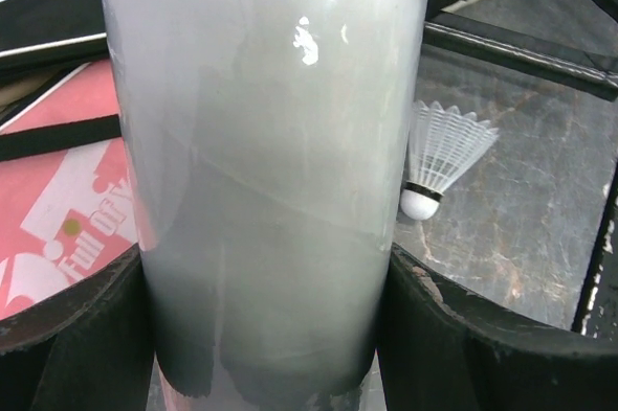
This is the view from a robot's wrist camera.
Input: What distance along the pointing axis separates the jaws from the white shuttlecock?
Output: 13.8 centimeters
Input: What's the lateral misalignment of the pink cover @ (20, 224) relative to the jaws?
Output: 16.6 centimeters to the left
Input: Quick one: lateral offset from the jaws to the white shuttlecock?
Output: 12.4 centimeters to the right
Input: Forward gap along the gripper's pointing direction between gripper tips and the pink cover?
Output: 9.3 centimeters
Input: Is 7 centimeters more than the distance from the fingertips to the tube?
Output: no
